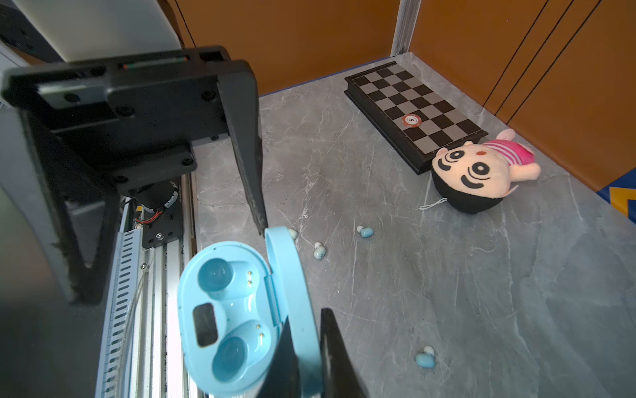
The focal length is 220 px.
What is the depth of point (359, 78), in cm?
59.2
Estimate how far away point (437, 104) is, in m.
0.510
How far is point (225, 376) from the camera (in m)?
0.090
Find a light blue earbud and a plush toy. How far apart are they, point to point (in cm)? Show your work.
Light blue earbud: pixel (365, 231), depth ≈ 38.3 cm
Plush toy: pixel (475, 170), depth ≈ 34.3 cm
Gap in the image plane ≈ 18.6 cm
Depth gap = 38.3 - 34.3 = 4.0 cm
Total distance = √(gap in the image plane² + depth gap²) = √(18.6² + 4.0²) = 19.0 cm
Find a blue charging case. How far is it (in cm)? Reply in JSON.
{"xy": [237, 299], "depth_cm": 9.9}
